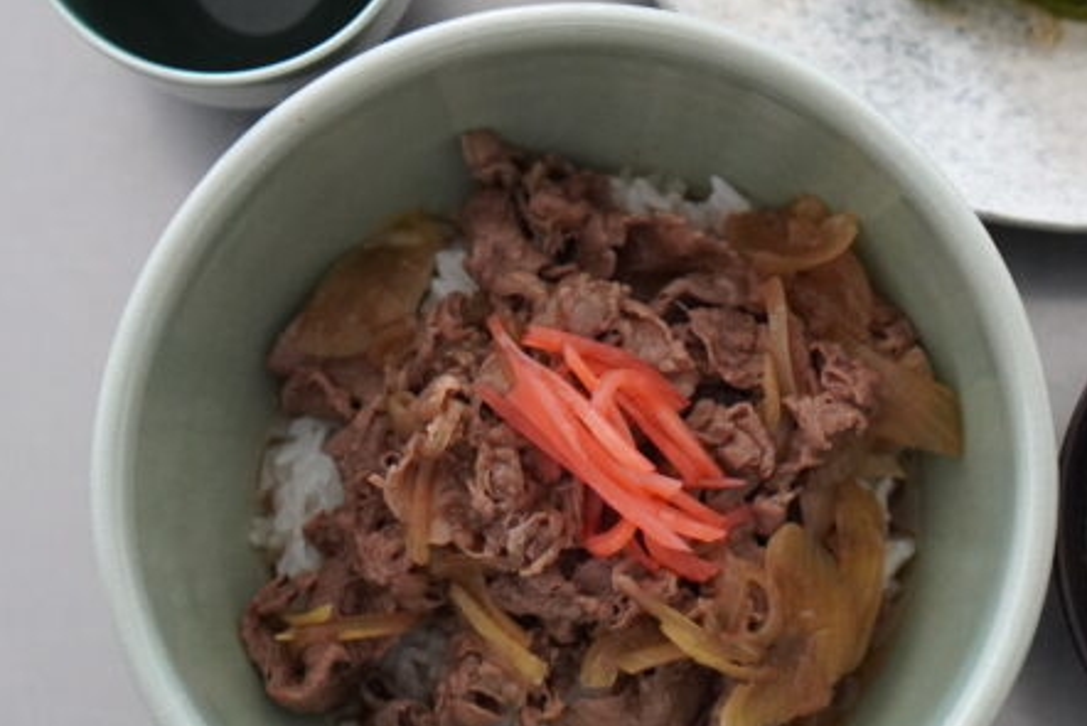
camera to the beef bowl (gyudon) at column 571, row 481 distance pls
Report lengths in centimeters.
about 40.2 centimeters
